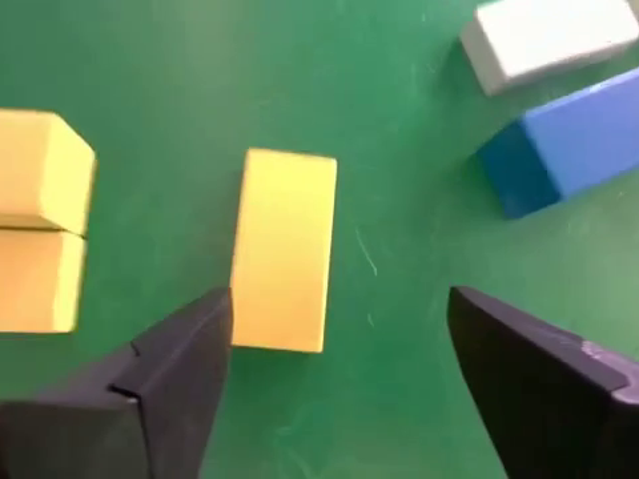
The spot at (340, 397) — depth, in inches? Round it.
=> Approx. 5 inches
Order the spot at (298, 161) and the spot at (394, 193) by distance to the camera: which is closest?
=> The spot at (298, 161)
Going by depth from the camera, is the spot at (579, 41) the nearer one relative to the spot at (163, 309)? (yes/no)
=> No
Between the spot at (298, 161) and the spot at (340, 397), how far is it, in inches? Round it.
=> Approx. 3 inches
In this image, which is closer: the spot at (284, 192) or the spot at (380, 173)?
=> The spot at (284, 192)
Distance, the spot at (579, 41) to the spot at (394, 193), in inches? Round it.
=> Approx. 3 inches
